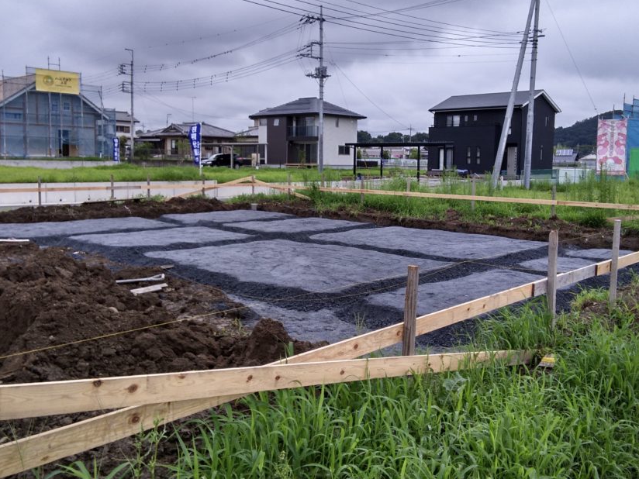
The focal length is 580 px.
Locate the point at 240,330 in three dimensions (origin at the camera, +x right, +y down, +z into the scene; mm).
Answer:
(-732, 850, 5475)

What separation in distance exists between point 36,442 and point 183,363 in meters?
1.75

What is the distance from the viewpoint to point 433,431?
122 inches

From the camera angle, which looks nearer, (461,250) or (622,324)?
(622,324)

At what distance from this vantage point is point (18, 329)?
4709 millimetres

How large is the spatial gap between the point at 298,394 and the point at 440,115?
151 ft

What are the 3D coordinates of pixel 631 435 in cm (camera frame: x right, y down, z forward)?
(188, 118, 343)

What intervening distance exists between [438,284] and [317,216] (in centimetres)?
890

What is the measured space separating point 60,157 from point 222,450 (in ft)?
164

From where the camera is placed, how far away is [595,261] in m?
9.14

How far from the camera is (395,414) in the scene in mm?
3211

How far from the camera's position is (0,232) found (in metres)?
12.8

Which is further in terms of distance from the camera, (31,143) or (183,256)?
(31,143)

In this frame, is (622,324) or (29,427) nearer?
(29,427)

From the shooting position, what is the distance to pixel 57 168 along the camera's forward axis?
3802 centimetres

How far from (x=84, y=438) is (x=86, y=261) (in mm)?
7337

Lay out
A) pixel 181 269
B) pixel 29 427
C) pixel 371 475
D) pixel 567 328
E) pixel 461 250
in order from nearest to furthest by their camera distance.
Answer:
pixel 371 475
pixel 29 427
pixel 567 328
pixel 181 269
pixel 461 250

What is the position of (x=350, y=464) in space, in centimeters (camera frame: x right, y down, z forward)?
(14, 104, 270)

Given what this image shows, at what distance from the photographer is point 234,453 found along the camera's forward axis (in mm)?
2737

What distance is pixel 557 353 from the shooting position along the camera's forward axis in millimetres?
4379

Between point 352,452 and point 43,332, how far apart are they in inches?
109

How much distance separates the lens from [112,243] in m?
11.0

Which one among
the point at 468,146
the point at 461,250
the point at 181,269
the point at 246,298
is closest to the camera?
the point at 246,298
